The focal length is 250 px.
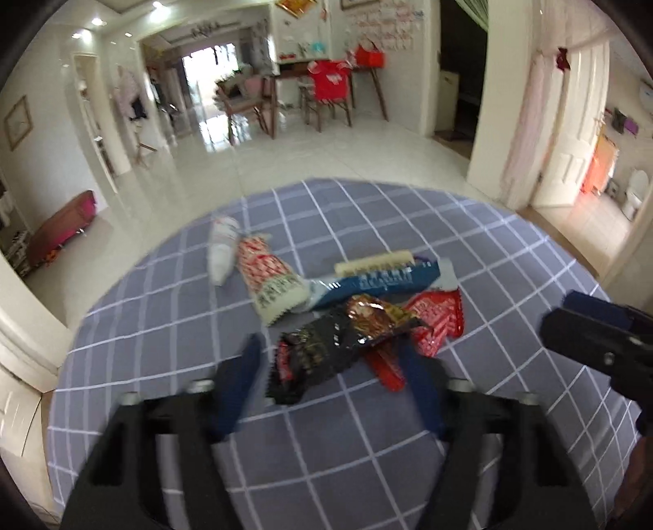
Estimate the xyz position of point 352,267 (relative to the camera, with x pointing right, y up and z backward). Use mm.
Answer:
(15, 3, -161)

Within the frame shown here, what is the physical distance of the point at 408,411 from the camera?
0.108 m

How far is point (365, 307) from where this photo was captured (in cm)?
12.1

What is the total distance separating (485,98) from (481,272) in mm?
1684

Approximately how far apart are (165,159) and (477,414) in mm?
3563

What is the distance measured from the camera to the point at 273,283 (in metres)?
0.155

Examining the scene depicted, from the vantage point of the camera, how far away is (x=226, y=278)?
171 mm

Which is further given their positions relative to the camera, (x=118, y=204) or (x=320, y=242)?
(x=118, y=204)

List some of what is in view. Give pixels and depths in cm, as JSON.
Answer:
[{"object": "black wrapper", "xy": [314, 359], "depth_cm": 10.4}, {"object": "white bottle", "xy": [223, 251], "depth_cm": 17.1}, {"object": "blue packet", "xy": [380, 283], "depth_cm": 14.8}, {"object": "red-and-white checked packet", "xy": [269, 279], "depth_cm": 15.7}, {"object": "round table", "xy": [398, 435], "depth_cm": 10.1}, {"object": "red wrapper", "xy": [433, 322], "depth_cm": 12.9}]

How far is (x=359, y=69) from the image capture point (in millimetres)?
2152

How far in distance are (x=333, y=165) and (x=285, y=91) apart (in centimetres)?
246.8

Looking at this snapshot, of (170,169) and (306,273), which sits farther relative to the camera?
(170,169)

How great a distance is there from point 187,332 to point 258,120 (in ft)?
10.303

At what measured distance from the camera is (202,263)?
7.31 inches

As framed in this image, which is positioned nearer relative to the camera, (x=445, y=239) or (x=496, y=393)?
(x=496, y=393)

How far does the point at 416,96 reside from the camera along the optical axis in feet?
6.623

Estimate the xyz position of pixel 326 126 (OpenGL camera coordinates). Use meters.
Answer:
(-0.030, 1.634, -2.484)

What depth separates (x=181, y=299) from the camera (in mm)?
163
